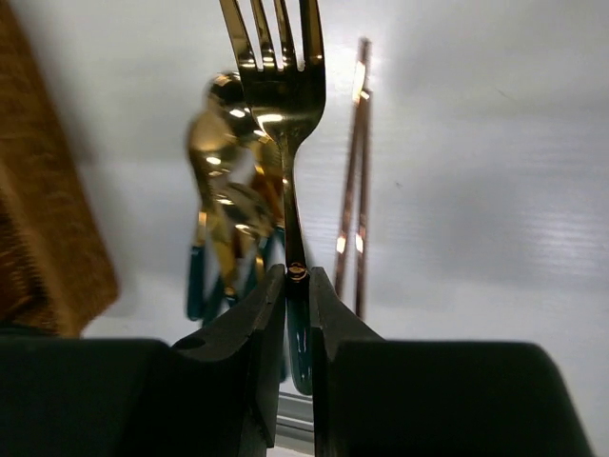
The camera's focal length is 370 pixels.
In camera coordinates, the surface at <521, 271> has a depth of 22.1 cm.
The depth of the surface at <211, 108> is 22.2 cm.
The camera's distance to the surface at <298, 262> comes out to 13.5 cm.
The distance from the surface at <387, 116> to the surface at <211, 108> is 10.4 cm.
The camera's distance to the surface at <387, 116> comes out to 21.1 cm.
